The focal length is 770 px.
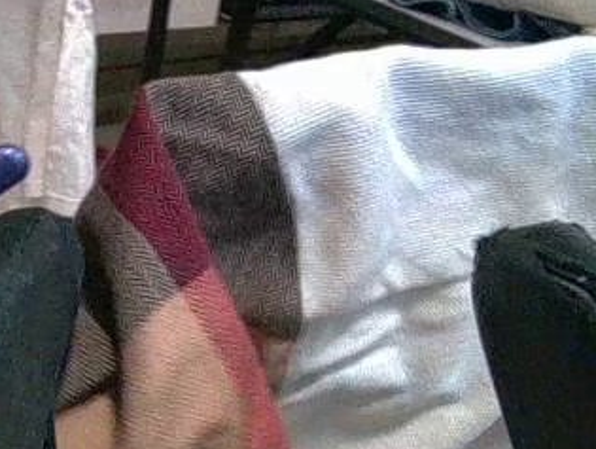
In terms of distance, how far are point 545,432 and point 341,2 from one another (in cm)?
77.5

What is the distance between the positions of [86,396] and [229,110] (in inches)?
1.97

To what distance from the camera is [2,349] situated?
7.0 centimetres

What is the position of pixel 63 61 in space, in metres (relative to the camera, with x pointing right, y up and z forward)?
(-0.205, 0.142, 0.652)

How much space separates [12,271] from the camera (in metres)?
0.078

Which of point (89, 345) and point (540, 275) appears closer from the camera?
point (540, 275)

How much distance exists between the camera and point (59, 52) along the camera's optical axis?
652 millimetres

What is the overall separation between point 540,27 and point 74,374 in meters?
0.730

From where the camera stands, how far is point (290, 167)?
0.127m

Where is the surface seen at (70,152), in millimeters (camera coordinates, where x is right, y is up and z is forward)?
(-206, 65, 679)

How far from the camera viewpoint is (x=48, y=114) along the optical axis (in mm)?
677

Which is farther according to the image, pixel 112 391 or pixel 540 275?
pixel 112 391

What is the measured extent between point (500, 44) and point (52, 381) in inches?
28.32

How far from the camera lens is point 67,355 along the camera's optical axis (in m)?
0.097

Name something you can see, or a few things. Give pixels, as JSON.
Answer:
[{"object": "plaid-lined collar", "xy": [190, 232]}]

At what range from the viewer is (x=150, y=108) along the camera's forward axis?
12.2 centimetres

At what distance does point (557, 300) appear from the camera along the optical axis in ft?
0.265
